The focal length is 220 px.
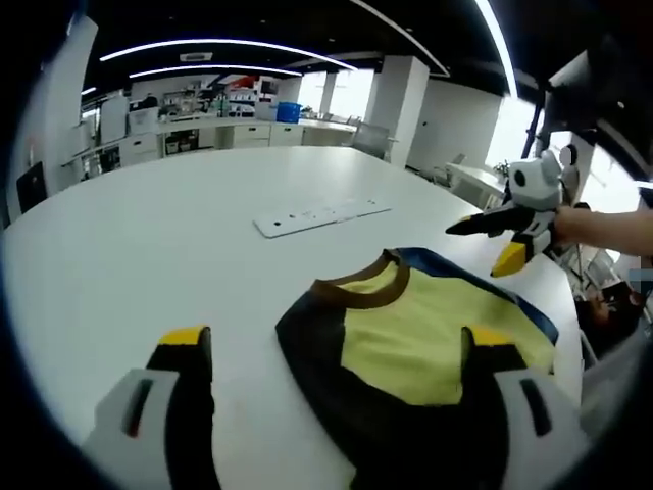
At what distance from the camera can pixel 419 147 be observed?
4.407m

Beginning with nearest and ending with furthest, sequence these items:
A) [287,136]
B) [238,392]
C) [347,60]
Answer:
[238,392], [287,136], [347,60]

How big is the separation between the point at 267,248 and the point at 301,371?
0.571 feet

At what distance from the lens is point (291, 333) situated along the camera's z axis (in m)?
0.173

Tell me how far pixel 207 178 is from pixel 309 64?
676.4cm

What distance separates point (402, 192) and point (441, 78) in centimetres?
509.9

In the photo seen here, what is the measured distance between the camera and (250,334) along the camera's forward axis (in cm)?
17.1

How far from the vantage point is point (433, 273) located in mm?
287

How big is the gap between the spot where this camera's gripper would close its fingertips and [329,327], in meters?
0.069

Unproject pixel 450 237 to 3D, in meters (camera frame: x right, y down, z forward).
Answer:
(0.252, -0.006, 0.422)

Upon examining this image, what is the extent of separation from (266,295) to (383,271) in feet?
0.496

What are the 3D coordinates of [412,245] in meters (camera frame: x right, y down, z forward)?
(0.135, 0.009, 0.358)

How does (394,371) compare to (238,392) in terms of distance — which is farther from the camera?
(394,371)

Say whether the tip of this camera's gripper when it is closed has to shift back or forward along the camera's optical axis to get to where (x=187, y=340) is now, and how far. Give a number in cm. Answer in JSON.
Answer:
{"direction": "back", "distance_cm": 4.9}

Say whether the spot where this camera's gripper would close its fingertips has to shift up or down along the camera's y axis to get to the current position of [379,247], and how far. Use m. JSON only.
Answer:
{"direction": "up", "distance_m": 0.039}

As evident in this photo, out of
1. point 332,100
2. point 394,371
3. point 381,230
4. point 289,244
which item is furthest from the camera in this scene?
point 332,100

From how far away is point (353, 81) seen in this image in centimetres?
446.2

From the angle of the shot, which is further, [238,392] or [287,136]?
[287,136]

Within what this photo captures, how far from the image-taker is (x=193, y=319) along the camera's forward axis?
16.4cm

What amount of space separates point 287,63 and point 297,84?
81.8 centimetres

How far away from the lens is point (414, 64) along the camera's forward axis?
2.901 m

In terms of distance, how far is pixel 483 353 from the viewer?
65 mm

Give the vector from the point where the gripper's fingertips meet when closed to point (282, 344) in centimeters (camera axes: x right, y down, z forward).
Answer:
(-4.2, 3.9, 4.0)

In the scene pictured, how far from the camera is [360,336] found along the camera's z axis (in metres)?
0.184

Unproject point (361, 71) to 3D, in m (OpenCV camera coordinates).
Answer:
(0.684, -4.272, 4.230)

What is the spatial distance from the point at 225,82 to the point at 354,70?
11.529 feet

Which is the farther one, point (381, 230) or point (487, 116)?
point (487, 116)
